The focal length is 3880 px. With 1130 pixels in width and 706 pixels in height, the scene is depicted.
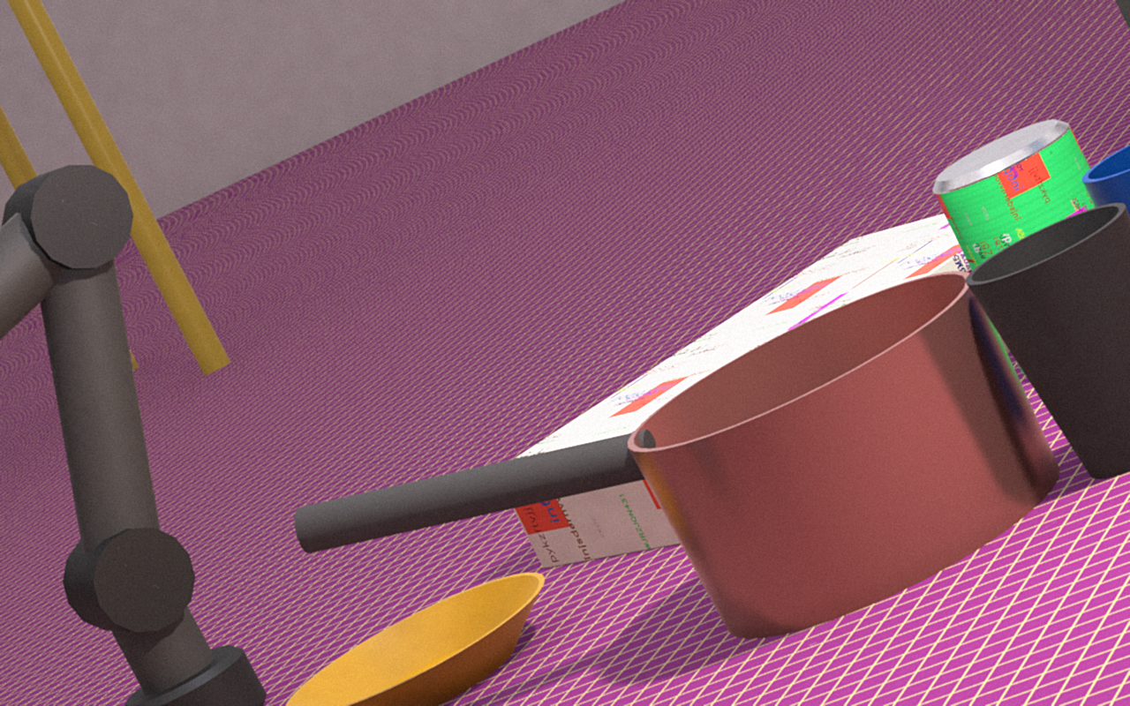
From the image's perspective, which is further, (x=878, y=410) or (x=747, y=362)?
(x=747, y=362)

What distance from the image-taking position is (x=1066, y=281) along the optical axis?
163.2 centimetres

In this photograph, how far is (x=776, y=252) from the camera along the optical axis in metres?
2.694

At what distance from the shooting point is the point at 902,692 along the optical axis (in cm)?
150.7

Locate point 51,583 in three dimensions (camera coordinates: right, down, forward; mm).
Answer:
(-380, 171, 2869)

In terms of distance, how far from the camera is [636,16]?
518.9 centimetres

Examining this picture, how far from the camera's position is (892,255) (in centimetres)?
208.7

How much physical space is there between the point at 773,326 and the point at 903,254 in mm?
82

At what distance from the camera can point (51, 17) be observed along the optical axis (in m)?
5.893

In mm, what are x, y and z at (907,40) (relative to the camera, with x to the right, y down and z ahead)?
(308, -281, 3487)

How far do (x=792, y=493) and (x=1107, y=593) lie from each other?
0.626ft

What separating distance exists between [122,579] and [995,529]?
558mm

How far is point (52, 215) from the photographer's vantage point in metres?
2.027

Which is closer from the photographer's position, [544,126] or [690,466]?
[690,466]

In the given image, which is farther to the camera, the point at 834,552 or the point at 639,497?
the point at 639,497

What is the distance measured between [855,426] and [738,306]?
0.917 metres

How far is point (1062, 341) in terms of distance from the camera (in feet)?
5.386
